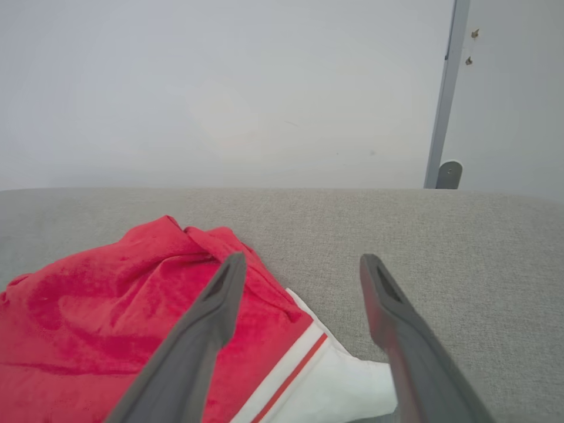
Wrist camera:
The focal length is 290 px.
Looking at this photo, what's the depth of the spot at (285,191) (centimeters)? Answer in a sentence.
The z-distance from the camera to the spot at (285,191) is 39.6 cm.
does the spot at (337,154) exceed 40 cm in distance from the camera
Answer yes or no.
yes
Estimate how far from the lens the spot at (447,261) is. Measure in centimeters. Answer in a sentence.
Seen from the camera, the spot at (447,261) lies at a depth of 26.5 cm.
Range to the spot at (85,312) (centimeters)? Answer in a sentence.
The camera sees the spot at (85,312) at a depth of 24.6 cm.
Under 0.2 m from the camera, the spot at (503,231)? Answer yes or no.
no
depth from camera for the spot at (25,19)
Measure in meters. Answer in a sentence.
From the viewpoint of this photo, the spot at (25,19) is 0.483 m away.
